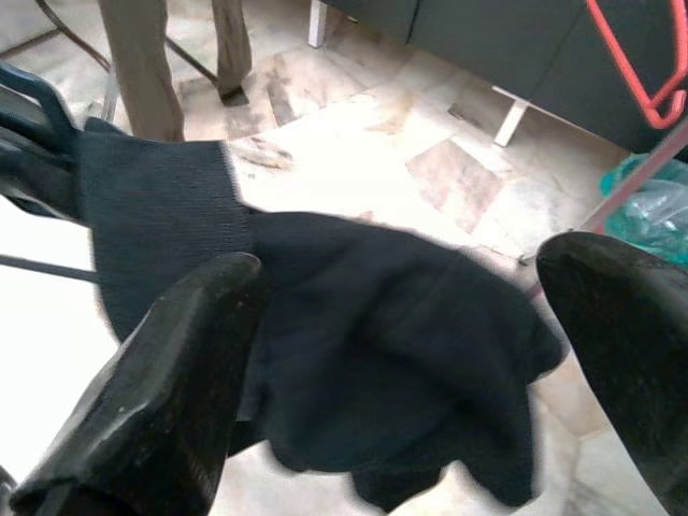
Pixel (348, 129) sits 120.9 centimeters from the camera.
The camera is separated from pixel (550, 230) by 109.1 centimeters.
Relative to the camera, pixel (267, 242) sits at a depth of 13.1 centimeters.
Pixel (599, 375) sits 8.4 centimeters from the camera.
